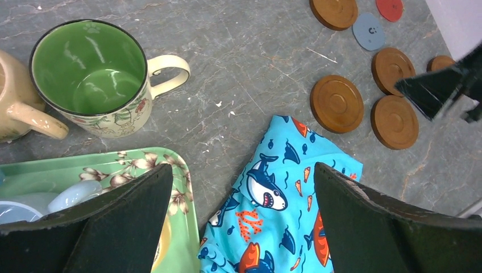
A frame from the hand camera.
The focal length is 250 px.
Prompt: Say the green-lined mug is blown leftward. Does it drift toward the middle or the edge of the image?
[1] the edge
[2] the middle
Response: 1

Prompt: From the camera's view, which side of the gripper is the beige cup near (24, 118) on, left or right?
[1] left
[2] right
Response: 1

